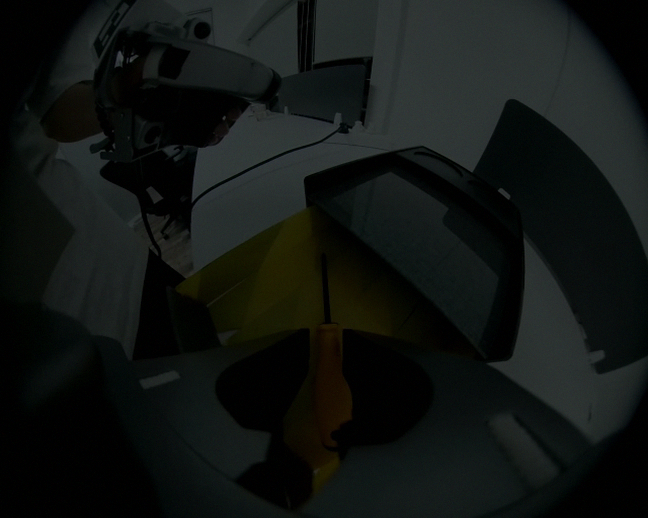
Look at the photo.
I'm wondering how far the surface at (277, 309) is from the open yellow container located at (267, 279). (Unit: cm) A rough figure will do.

4 cm

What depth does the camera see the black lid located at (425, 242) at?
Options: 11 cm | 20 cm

11 cm

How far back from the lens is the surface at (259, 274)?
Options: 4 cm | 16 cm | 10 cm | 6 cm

16 cm

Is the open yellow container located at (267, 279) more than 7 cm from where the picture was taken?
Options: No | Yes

Yes

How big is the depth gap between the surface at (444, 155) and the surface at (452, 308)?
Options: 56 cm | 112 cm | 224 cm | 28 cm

28 cm

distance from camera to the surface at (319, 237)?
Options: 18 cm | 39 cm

18 cm

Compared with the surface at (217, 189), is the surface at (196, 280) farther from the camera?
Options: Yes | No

No

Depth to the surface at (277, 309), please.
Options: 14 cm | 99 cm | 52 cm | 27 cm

14 cm

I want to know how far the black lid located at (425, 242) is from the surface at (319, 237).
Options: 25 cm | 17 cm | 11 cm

11 cm

